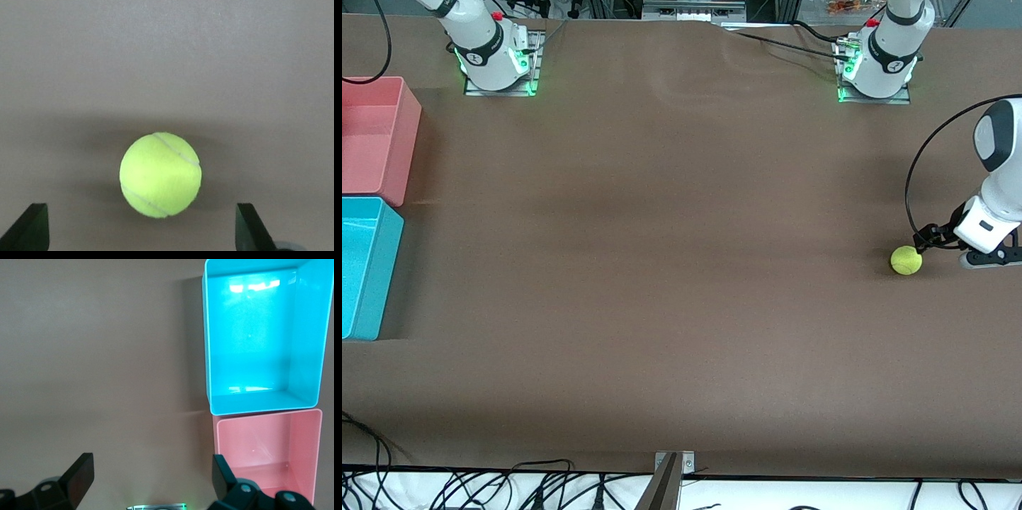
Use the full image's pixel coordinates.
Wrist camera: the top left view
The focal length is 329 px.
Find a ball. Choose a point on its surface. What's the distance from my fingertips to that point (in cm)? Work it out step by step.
Where the fingertips would meet: pixel (142, 210), depth ~ 16.4 cm
Ball: pixel (161, 175), depth ~ 24.9 cm
Forward = object depth - fingertip depth = 24.9 - 16.4 = 8.5 cm
Right of the fingertips ~ 0.9 cm
Down from the fingertips ~ 0.5 cm
Distance = sqrt(forward**2 + right**2 + down**2) = sqrt(8.5**2 + 0.9**2 + 0.5**2) = 8.6 cm
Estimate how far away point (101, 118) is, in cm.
29.3
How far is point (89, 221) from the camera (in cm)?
29.8
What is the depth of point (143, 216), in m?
0.30
